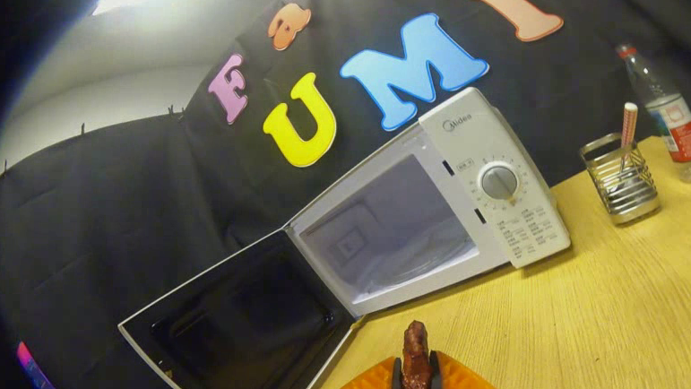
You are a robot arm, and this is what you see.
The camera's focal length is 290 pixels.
> What's the z-distance of the striped straw seen at 628,126 from the camera?
(a) 7.4 inches (b) 10.4 inches
a
> How much distance lies between the surface at 167,220 and the white microwave seen at 492,176, point to point?
(a) 180.0 inches (b) 76.6 inches (c) 50.0 inches (d) 117.4 inches
c
> Please tell me the depth of the surface at 312,302 as seen from the camera.
(a) 5.8 inches (b) 17.9 inches (c) 10.2 inches (d) 3.3 inches
b
> Please report the distance between the lens and the surface at 505,41.
(a) 41.2 inches (b) 22.6 inches
b
> I'd like to know the distance between the striped straw seen at 628,126 and the surface at 281,148.
(a) 70.2 inches (b) 39.8 inches
b
> For this image, determine the depth of the white microwave seen at 492,176.
(a) 2.9 inches (b) 5.7 inches (c) 21.7 inches (d) 11.1 inches
d
> Work out whether the surface at 220,183 or the surface at 650,131 is the more distant one.
(a) the surface at 650,131 (b) the surface at 220,183
b
> Which one is more distant from the lens: the surface at 281,148 or the surface at 453,158?
(a) the surface at 281,148 (b) the surface at 453,158
a
